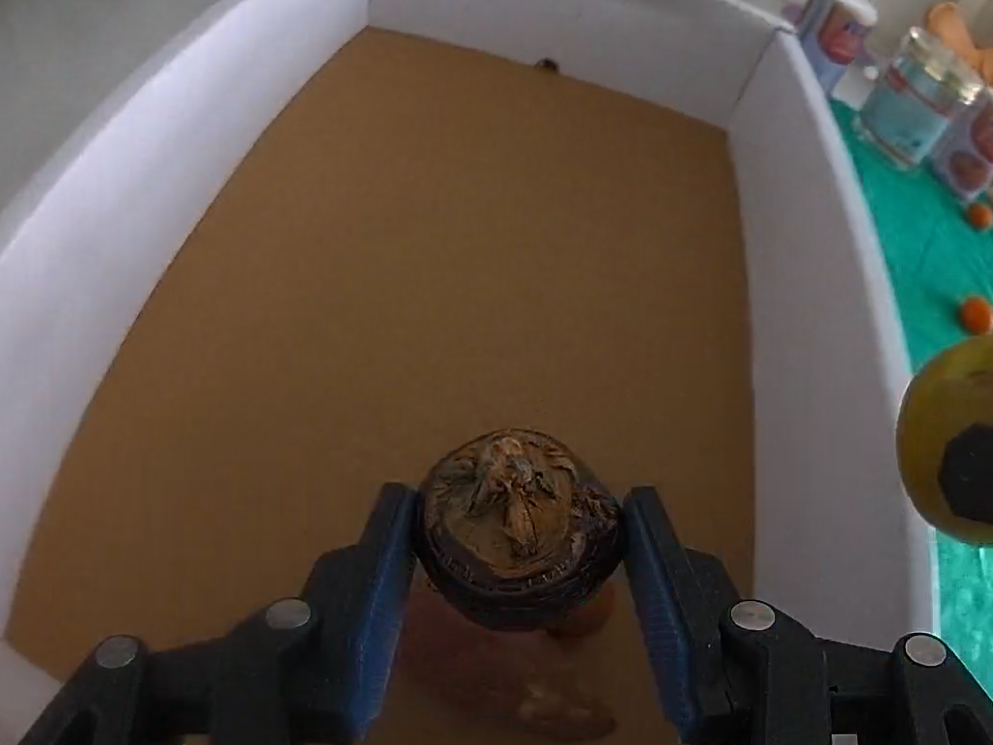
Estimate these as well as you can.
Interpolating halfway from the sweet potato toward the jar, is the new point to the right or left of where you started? right
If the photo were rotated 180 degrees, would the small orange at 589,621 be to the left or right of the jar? right
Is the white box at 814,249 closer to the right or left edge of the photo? right
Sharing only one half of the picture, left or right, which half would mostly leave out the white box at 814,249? left
